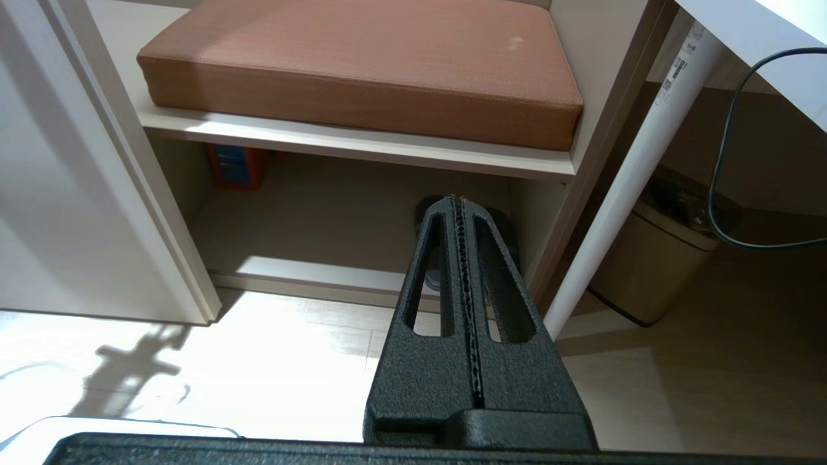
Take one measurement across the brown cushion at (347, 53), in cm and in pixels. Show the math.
True span ~ 67.4 cm
Endpoints: (160, 33), (573, 79)
Span in the image = sqrt((573 - 160)**2 + (79 - 33)**2) = 416 px
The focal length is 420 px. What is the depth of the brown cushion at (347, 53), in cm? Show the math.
Distance = focal length * true span / span in the image = 420 * 67.4 / 416 = 68.0 cm
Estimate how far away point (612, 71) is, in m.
0.55
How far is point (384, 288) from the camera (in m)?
0.93
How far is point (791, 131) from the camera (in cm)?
114.0
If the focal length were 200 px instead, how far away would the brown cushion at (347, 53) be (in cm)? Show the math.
Distance = focal length * true span / span in the image = 200 * 67.4 / 416 = 32.4 cm
